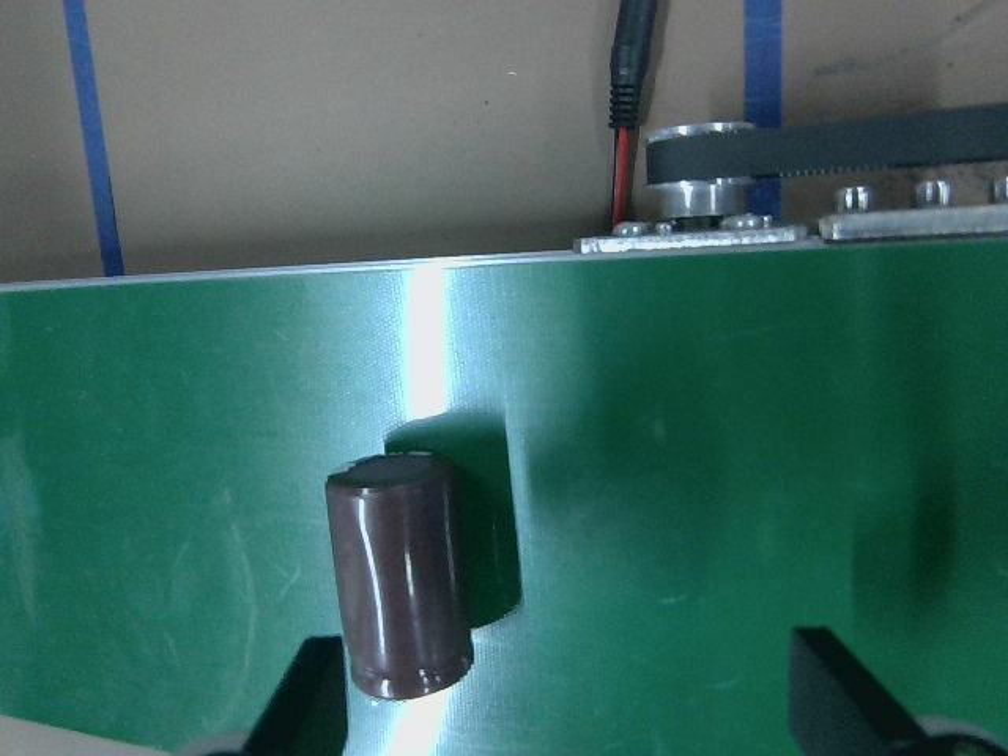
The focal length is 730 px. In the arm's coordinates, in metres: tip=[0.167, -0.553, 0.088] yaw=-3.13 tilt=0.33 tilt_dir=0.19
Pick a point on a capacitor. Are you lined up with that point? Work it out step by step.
Capacitor: pixel (407, 637)
Where the gripper would land: (584, 603)
Error right in the image ~ -0.035 m
Error up in the image ~ -0.002 m
Image right, in the arm's axes = (cos(yaw), sin(yaw)) = (cos(-3.13), sin(-3.13)) = (-1.000, -0.012)
Image up, in the arm's axes = (-sin(yaw), cos(yaw)) = (0.012, -1.000)
Move = error right * image right + error up * image up = -0.035 * (-1.000, -0.012) + (-0.002) * (0.012, -1.000) = (0.035, 0.002) m
Target = tip + move = (0.167, -0.553) + (0.035, 0.002) = (0.202, -0.551) m
Distance to move = sqrt(0.035**2 + 0.002**2) = 0.035 m
Lined up (within 0.02 m)? 0.035 >= 0.02, so no
